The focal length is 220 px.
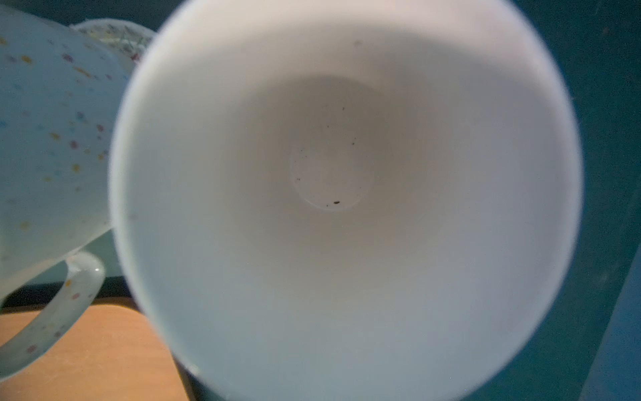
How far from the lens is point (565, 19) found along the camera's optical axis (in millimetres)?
134

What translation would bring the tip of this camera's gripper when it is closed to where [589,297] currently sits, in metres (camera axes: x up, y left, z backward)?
(-0.043, -0.237, -0.105)

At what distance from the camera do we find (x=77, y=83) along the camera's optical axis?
70 mm

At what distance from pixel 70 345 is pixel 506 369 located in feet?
1.291

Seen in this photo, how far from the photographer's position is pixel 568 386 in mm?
233

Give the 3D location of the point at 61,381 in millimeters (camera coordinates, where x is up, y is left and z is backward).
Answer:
(-162, 229, -199)

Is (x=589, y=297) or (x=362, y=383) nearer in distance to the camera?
(x=362, y=383)

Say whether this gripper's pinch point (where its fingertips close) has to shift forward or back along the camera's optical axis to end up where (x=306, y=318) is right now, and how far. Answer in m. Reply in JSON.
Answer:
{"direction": "back", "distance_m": 0.031}

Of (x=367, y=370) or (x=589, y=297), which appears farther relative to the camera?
(x=589, y=297)

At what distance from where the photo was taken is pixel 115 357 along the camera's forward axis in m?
0.193

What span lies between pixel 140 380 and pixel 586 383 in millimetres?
436

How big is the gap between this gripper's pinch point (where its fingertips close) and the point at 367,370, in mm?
40

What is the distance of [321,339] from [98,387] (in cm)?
27.9

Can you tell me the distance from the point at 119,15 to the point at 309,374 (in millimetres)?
184

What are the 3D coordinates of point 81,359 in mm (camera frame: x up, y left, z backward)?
(-140, 206, -192)

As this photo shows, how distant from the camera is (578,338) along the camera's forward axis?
0.699ft

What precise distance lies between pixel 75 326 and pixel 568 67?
0.399 meters

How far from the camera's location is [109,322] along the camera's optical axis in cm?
18.1

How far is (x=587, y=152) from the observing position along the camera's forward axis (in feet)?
0.523

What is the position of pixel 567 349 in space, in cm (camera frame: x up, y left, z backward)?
(-14.9, -23.6, -21.7)

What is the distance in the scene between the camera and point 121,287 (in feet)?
0.568

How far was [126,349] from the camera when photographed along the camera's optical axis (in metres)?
0.190

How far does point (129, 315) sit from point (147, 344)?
30 mm
